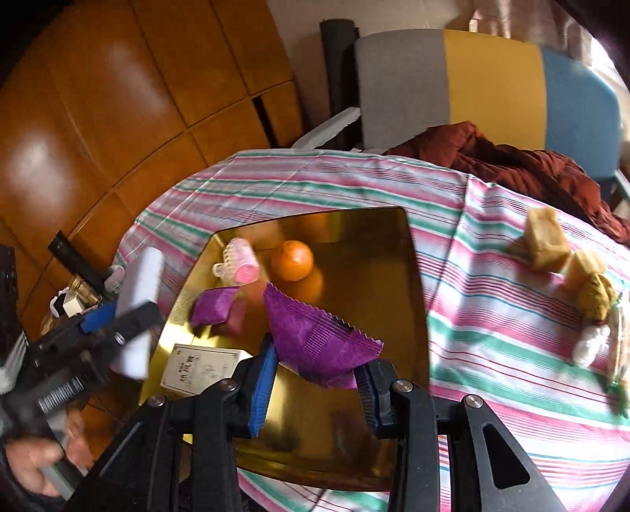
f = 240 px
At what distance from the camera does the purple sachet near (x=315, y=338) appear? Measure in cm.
9.9 cm

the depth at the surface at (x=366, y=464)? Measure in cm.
15.8 cm

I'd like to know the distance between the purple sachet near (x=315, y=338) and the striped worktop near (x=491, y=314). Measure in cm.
21.3 cm

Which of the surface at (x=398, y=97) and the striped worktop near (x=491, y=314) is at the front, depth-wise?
the striped worktop near (x=491, y=314)

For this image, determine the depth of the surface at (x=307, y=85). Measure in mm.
1094 mm

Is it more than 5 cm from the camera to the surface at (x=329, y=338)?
yes

